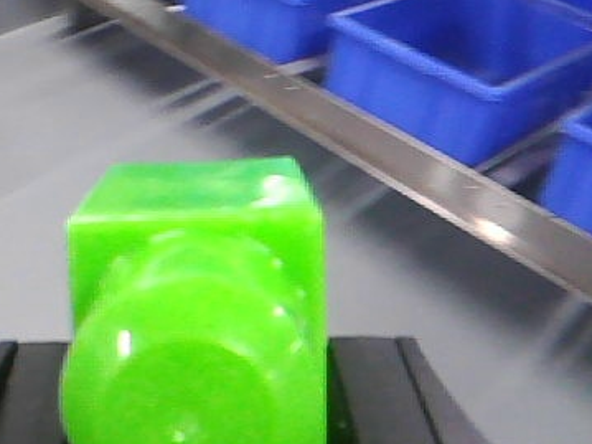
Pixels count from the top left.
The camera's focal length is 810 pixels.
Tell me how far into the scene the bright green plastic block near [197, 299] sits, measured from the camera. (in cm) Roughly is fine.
9 cm
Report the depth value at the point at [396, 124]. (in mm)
1494 mm
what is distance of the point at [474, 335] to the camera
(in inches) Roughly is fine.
64 in
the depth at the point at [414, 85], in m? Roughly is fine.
1.43 m
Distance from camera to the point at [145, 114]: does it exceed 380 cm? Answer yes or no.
no
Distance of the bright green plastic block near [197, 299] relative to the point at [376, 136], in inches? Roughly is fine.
56 in
